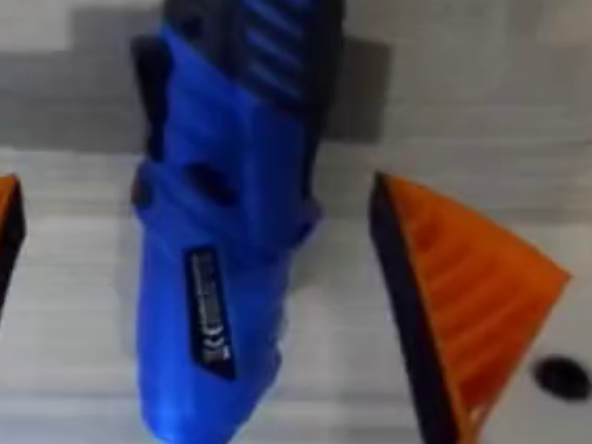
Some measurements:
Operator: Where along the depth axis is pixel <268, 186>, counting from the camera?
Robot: 8.2 inches
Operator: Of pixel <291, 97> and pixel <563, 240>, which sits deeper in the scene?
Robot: Pixel <563, 240>
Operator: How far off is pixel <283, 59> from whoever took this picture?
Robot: 7.5 inches
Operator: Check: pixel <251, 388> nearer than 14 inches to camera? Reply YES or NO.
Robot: YES
